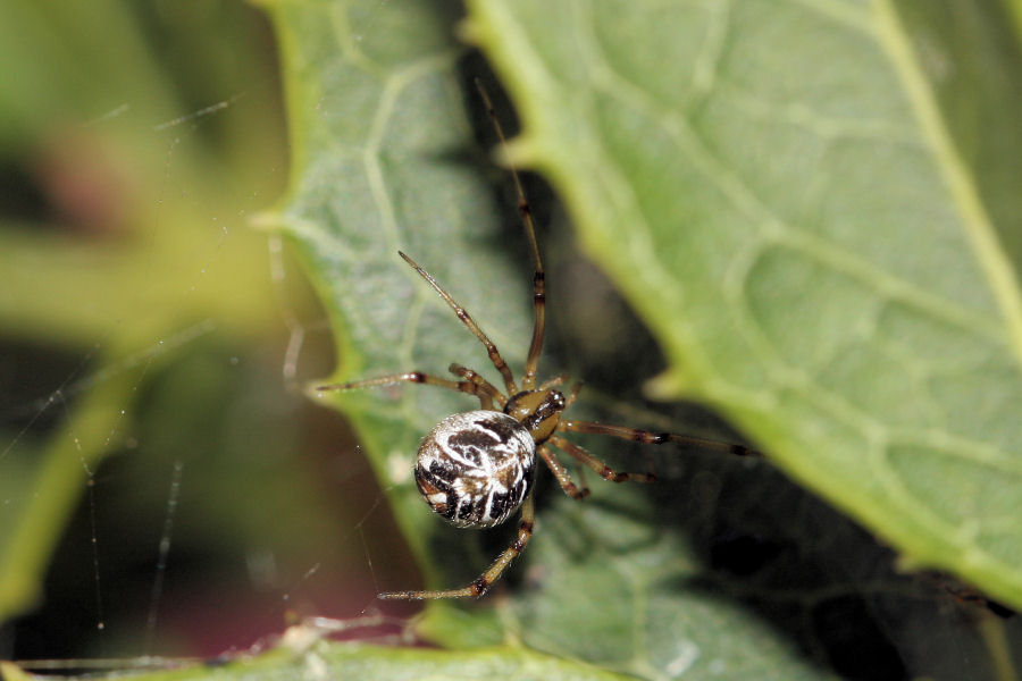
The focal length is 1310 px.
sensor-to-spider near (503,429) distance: 3.2 cm
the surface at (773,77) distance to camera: 2.1 cm
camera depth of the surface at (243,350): 3.3 cm
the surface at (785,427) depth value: 2.1 cm
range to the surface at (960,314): 2.1 cm
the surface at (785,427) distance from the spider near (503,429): 1.2 cm
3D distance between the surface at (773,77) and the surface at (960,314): 0.5 cm
